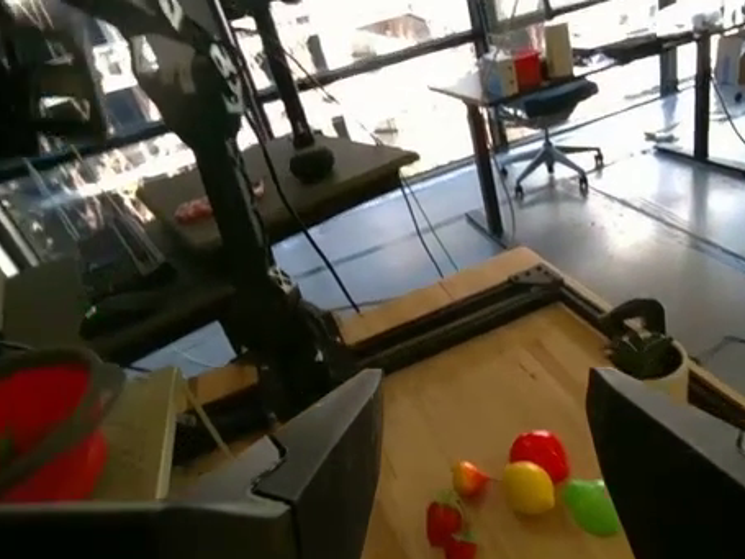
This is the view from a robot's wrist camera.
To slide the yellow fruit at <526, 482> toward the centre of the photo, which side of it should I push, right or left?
right

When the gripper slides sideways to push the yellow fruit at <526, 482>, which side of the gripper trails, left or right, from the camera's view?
left

